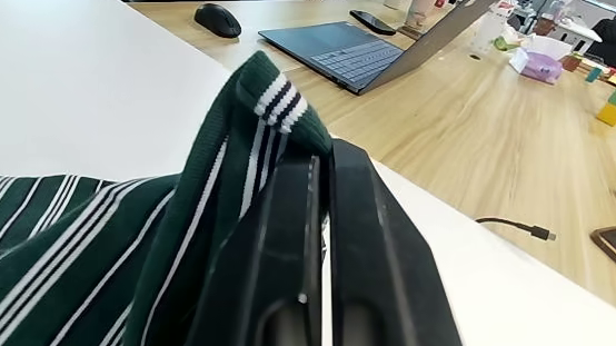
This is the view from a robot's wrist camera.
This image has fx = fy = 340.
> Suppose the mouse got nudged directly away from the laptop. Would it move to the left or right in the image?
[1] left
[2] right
[1]
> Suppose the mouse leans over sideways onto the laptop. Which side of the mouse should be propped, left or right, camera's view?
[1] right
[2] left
[1]
